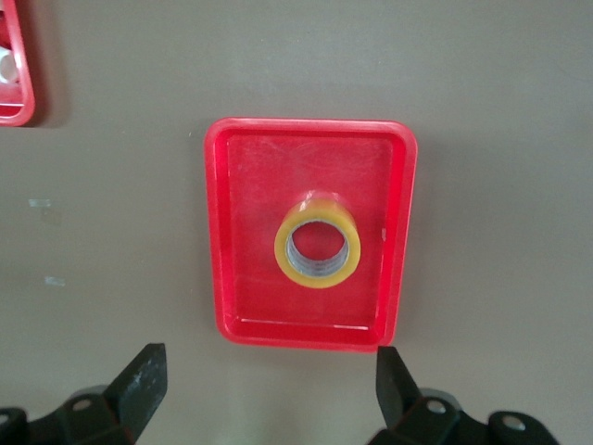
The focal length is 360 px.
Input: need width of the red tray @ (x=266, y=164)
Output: It's about 262 millimetres across.
